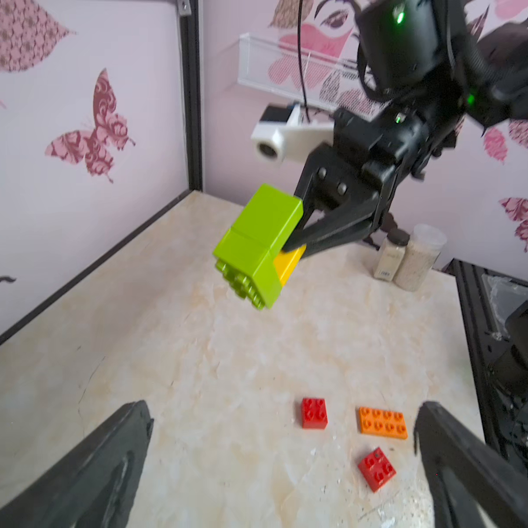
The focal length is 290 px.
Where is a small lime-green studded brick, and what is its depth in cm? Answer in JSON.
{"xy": [251, 244], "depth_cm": 18.2}
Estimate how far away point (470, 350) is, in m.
0.55
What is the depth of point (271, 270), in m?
0.19
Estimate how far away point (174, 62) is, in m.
0.68
